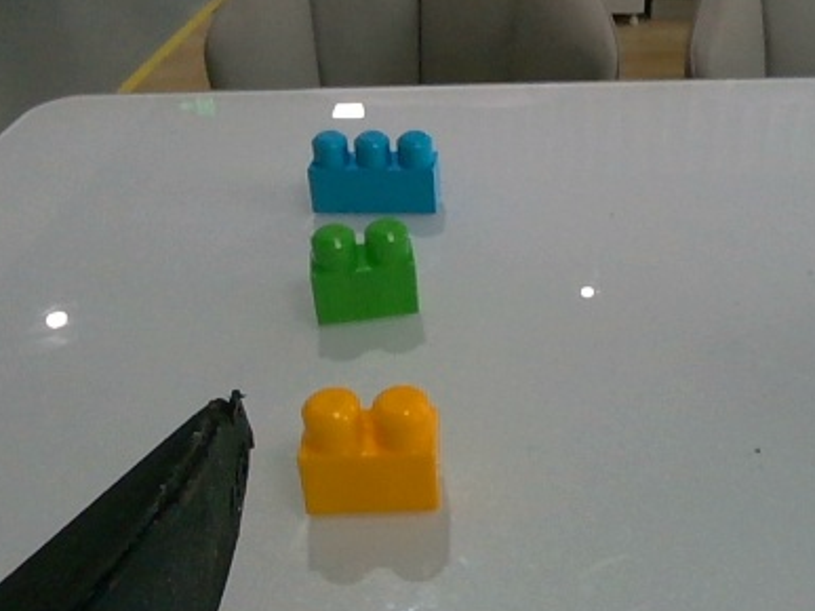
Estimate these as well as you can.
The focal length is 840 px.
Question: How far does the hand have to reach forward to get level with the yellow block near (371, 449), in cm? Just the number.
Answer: 19.6

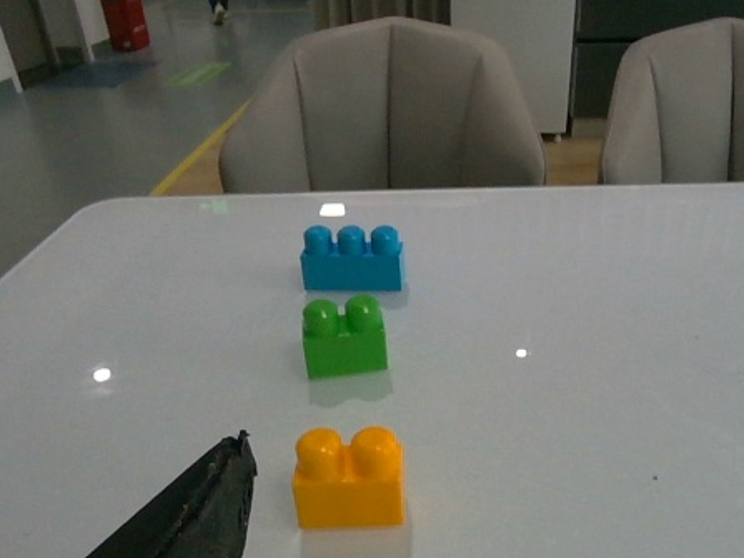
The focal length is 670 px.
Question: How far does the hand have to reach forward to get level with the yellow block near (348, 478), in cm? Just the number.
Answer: 19.6

